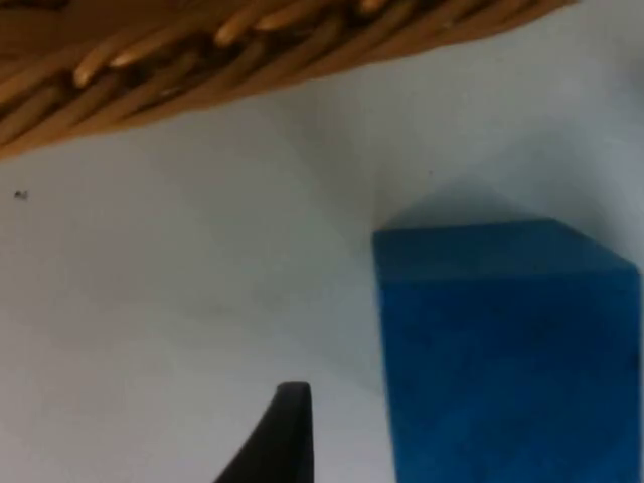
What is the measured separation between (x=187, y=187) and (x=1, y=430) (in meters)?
0.096

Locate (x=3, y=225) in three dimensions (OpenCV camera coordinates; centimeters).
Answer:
(-9.2, -0.8, 17.7)

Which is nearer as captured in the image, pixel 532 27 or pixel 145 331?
pixel 532 27

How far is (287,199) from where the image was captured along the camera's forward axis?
6.73 inches

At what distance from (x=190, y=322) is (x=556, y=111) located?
11.6cm

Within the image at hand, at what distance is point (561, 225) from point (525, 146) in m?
0.023

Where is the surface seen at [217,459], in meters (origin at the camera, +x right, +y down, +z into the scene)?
(-0.033, 0.062, 0.187)

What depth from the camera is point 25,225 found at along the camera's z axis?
17.7 cm

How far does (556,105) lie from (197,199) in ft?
0.327

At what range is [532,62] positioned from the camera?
162 millimetres

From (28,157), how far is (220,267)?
0.200 feet

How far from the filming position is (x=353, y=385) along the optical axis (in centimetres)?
18.0

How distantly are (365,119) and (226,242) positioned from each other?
51mm

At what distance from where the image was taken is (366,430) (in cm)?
18.2

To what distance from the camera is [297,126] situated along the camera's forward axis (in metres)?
0.167

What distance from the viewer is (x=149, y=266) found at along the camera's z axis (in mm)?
177

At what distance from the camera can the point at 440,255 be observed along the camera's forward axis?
138 mm

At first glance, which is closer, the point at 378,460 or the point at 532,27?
the point at 532,27

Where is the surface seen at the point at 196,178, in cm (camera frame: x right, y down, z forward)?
(-3.6, -2.1, 17.1)

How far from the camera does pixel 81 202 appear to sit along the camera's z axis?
17.5 centimetres
